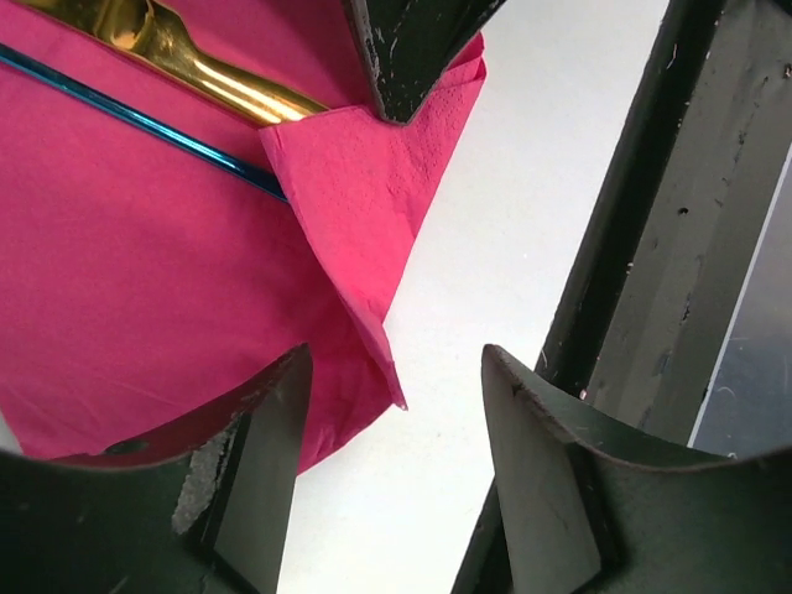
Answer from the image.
1. Give the lateral move that would center the gripper on the magenta paper napkin seen at (150,274).
Options: right 7.6 cm | left 7.6 cm
left 7.6 cm
2. Would lining up on the thin blue fork seen at (137,118) mean heading right?
Options: No | Yes
No
3. Left of the end effector or right of it, where's the gold knife seen at (187,56)?
Options: right | left
left
